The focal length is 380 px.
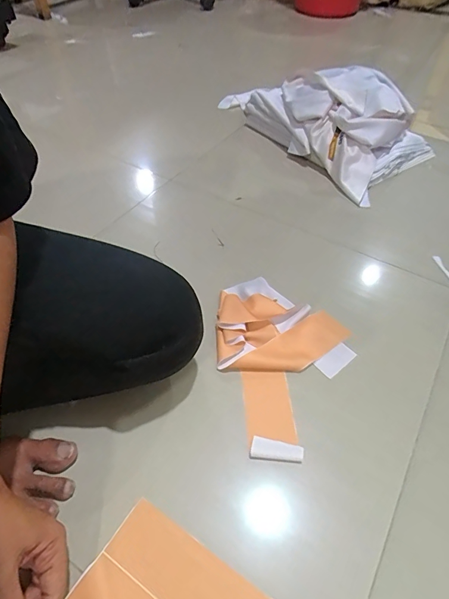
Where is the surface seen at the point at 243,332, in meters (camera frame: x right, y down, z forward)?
(0.027, 0.048, 0.550)

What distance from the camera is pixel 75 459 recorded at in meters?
0.440

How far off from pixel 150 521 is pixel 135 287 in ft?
0.827

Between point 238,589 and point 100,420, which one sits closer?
point 238,589

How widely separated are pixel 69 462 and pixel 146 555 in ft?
0.428

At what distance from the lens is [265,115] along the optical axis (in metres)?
0.925

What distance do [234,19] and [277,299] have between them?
1.599m

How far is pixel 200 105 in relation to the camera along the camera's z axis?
1854 mm

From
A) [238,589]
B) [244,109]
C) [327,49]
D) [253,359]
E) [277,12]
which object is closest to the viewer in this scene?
[238,589]

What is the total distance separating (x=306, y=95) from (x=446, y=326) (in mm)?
576

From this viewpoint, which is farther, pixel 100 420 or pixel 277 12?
pixel 277 12

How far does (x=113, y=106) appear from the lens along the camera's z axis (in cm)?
208.1

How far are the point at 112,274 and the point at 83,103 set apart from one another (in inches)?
79.00

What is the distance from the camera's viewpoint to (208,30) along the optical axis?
1.696 meters

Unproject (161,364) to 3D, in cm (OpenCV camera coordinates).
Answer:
(-7.1, 7.2, 42.6)

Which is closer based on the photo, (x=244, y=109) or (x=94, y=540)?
(x=94, y=540)

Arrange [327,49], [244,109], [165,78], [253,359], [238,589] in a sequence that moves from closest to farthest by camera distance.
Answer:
[238,589] < [253,359] < [244,109] < [327,49] < [165,78]

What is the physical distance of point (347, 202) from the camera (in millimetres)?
801

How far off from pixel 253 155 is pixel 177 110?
119.3 centimetres

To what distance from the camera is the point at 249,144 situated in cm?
100.2

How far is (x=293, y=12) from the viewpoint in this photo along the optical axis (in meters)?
1.422

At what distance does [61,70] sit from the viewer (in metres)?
1.514

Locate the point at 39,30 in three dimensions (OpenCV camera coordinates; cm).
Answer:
(-69.9, -101.3, 143.2)
